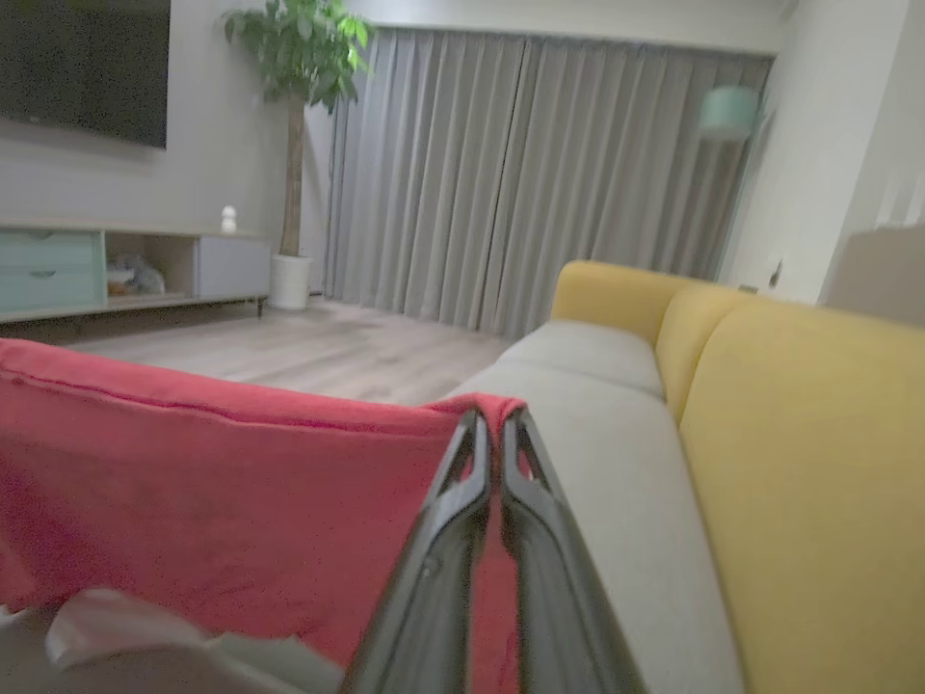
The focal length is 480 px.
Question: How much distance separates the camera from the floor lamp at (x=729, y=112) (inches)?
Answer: 97.5 inches

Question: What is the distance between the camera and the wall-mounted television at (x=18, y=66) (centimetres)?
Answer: 168.8 centimetres

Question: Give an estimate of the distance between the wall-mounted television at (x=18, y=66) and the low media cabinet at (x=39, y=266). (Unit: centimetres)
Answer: 76.5 centimetres

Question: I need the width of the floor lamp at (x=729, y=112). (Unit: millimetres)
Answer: 290 millimetres

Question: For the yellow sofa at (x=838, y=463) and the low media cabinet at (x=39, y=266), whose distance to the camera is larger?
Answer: the low media cabinet

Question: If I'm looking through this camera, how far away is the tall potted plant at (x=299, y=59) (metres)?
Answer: 2.721 metres

